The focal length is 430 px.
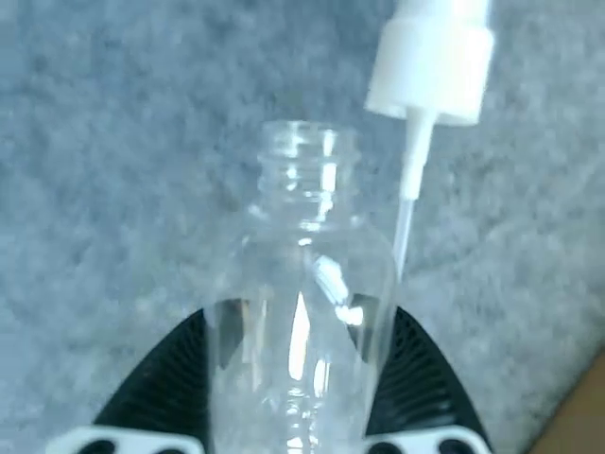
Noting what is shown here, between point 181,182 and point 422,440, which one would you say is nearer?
point 422,440

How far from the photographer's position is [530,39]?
138 mm

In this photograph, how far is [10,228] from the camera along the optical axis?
145 millimetres

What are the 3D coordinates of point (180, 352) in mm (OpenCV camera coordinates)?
(-31, 29, 99)

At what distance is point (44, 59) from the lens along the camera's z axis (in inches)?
5.15

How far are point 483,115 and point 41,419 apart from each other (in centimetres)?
20.2

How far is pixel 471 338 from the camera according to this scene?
16.8 cm

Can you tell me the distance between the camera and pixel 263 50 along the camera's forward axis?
0.134m

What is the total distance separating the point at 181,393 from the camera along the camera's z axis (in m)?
0.088

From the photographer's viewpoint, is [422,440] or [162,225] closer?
[422,440]

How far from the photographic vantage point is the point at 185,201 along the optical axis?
0.480 ft

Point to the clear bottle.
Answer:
(304,218)

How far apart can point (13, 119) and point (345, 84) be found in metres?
0.106

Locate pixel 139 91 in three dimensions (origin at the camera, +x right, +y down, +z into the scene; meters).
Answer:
(-0.055, -0.043, 0.135)

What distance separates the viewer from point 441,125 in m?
0.144

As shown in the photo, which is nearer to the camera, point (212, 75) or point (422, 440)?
point (422, 440)

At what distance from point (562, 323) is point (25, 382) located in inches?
8.26

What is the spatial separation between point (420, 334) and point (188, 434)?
59mm
